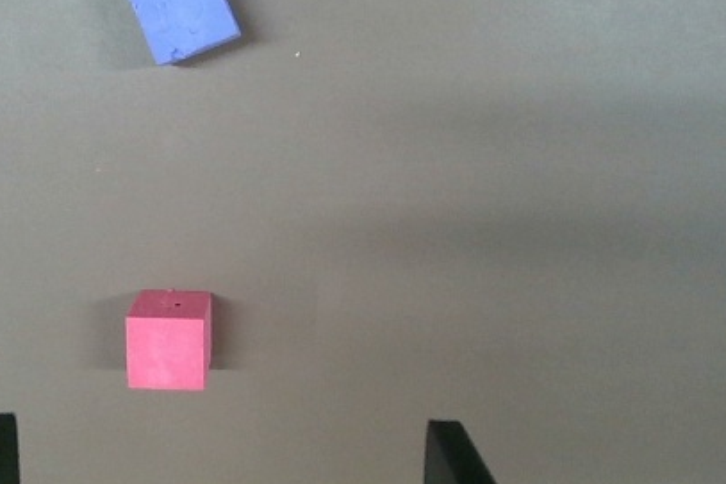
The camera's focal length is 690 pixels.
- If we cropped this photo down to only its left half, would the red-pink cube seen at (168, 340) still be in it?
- yes
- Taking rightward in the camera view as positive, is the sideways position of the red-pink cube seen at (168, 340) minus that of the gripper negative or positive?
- negative
